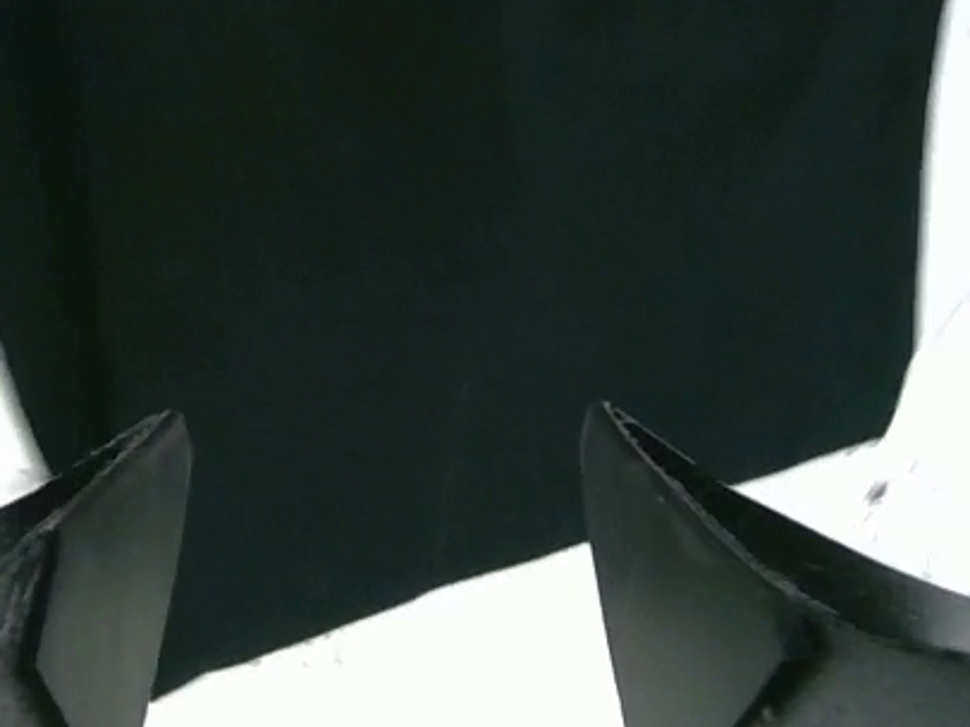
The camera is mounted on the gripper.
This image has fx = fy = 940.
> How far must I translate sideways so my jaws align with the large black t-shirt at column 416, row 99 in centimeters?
right: 0.9
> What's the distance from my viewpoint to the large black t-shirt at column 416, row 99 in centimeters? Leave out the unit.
24.3
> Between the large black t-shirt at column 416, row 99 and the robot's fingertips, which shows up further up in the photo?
the large black t-shirt at column 416, row 99
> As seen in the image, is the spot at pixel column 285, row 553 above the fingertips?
no
